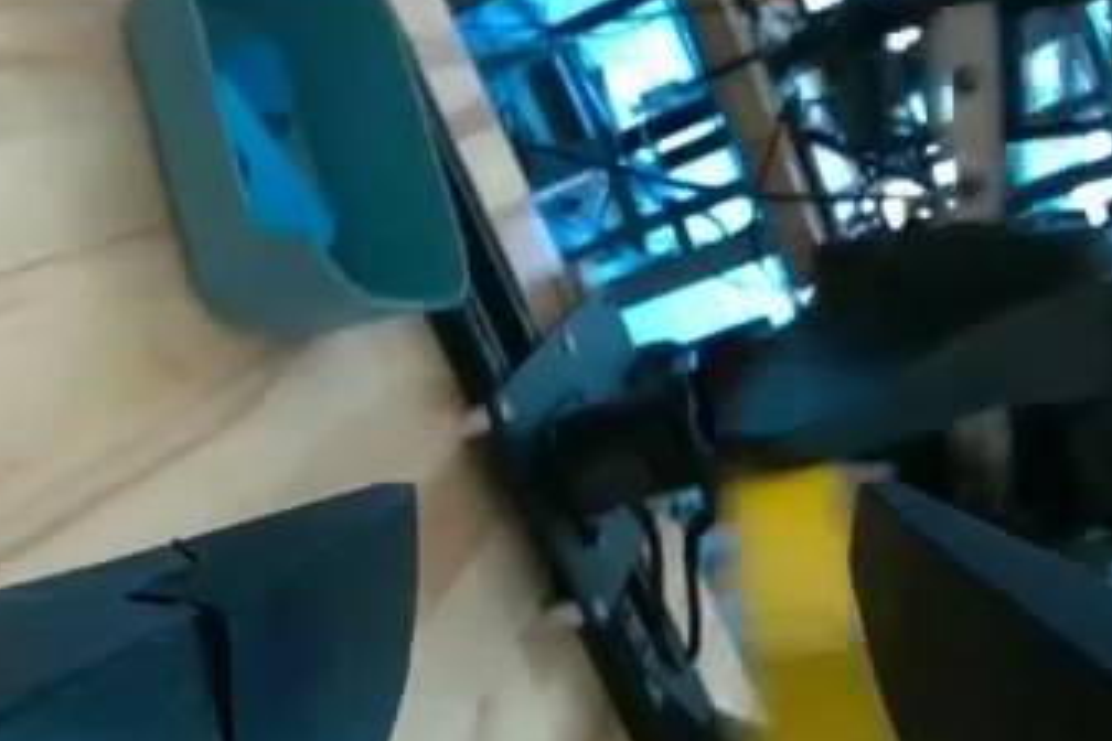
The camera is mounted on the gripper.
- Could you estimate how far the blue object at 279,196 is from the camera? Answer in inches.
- I'd say 15.8 inches.
